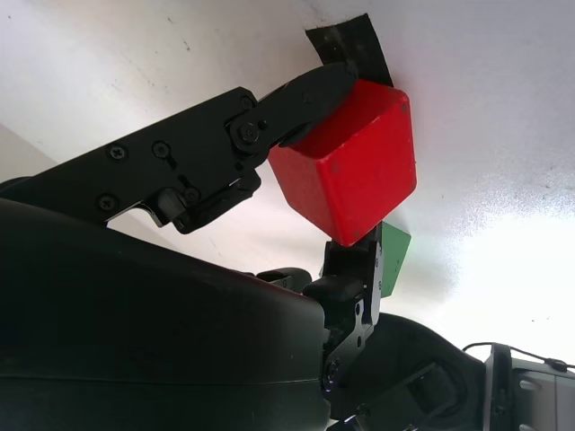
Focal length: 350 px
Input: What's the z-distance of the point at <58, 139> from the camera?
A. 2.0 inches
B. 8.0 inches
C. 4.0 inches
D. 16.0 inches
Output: D
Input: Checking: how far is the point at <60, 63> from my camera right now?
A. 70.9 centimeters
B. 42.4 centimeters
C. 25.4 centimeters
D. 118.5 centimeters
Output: C
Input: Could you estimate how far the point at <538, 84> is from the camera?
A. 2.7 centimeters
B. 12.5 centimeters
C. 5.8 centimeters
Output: B
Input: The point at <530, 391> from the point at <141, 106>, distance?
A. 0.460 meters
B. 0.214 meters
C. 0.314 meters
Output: C
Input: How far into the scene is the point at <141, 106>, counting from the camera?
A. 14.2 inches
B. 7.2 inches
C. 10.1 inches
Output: C
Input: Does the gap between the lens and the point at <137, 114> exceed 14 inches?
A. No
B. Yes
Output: A
